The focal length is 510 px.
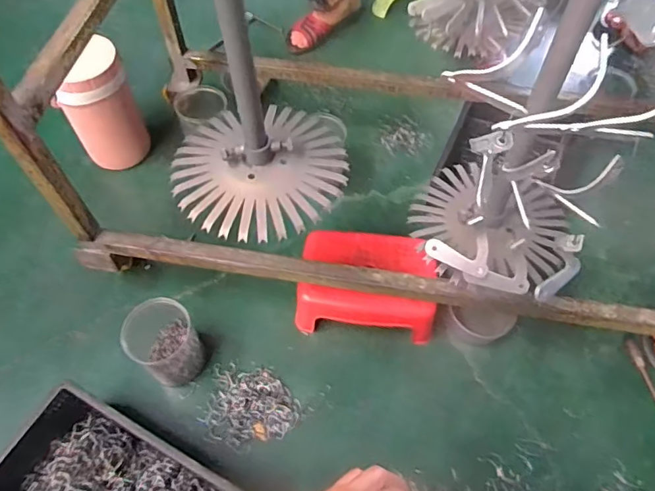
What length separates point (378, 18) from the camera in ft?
4.559

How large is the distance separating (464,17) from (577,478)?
0.762m

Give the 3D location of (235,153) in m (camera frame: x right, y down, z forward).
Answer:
(-0.105, -0.106, 0.587)

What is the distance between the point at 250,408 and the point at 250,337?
0.512 feet

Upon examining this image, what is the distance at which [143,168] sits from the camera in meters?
1.170

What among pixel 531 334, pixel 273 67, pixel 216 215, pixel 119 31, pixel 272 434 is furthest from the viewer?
pixel 119 31

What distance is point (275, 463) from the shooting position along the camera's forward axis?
2.638ft

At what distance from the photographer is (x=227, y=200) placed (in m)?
0.584

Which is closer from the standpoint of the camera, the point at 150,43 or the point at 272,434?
the point at 272,434

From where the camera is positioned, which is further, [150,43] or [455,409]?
[150,43]

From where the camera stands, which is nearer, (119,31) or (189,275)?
(189,275)

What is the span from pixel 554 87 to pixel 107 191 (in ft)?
3.161

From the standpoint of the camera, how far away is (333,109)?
49.35 inches

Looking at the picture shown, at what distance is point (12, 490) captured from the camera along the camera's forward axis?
71.9 cm

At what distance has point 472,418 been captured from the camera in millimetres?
853

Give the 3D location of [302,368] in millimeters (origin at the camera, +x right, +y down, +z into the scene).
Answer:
(-44, 212, 888)

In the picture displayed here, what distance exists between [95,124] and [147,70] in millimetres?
617

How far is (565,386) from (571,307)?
0.689 feet

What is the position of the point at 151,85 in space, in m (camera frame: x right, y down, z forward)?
(-0.541, -0.494, 1.581)

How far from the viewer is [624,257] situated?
41.22 inches

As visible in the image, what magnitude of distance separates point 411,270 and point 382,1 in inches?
34.03

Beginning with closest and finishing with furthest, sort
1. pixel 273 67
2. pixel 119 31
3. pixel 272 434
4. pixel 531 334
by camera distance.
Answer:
pixel 272 434, pixel 531 334, pixel 273 67, pixel 119 31

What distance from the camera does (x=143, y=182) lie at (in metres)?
1.175
